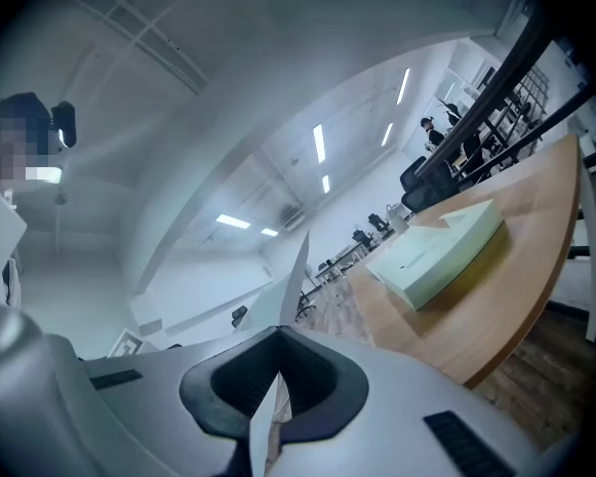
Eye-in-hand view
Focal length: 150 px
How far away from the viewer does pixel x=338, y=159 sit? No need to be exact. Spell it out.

fifteen feet

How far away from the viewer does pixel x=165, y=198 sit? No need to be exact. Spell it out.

five feet

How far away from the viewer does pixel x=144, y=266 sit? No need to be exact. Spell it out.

five feet

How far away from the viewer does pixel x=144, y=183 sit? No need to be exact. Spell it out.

five feet

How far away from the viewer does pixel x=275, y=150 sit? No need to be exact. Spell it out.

ten feet

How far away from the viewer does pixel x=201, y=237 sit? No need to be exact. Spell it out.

twelve feet

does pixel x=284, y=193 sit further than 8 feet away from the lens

yes

